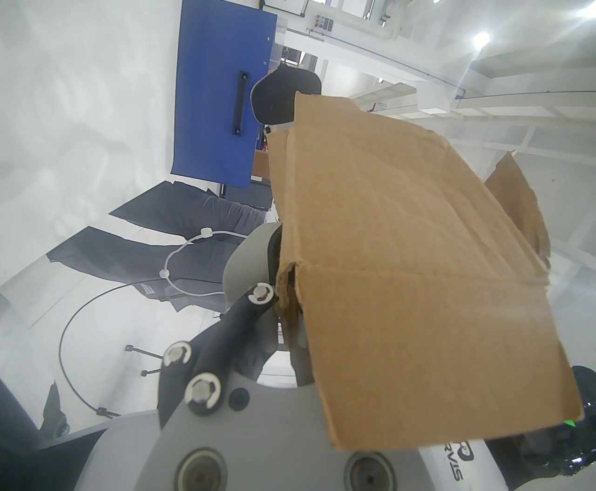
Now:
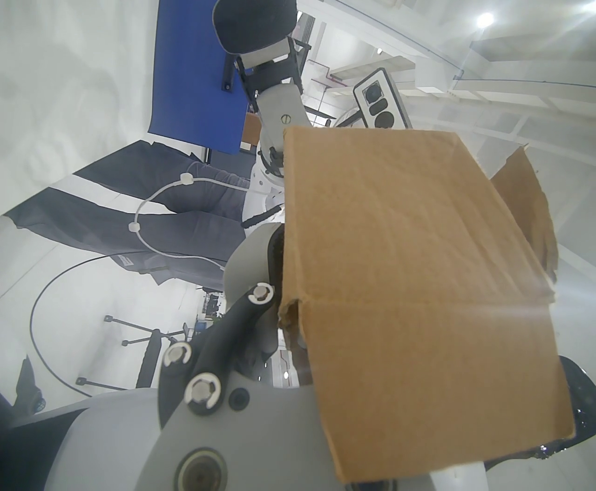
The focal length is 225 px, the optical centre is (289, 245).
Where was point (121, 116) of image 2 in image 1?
[148, 163]
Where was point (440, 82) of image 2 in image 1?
[442, 102]
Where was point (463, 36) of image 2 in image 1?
[460, 57]
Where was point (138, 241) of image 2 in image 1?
[160, 270]
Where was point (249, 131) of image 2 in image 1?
[258, 166]
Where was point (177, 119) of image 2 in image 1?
[194, 161]
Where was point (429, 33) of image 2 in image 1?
[426, 59]
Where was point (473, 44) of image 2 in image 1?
[472, 64]
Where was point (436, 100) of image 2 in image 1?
[440, 120]
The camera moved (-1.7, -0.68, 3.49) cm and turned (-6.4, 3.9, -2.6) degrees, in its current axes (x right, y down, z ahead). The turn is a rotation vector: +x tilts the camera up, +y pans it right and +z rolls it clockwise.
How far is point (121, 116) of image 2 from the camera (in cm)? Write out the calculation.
In image 1: (148, 163)
Lens distortion: too large to triangulate
Depth: about 33.0 cm
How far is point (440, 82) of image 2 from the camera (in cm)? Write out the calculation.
In image 1: (442, 102)
Lens distortion: too large to triangulate
Depth: about 535.6 cm
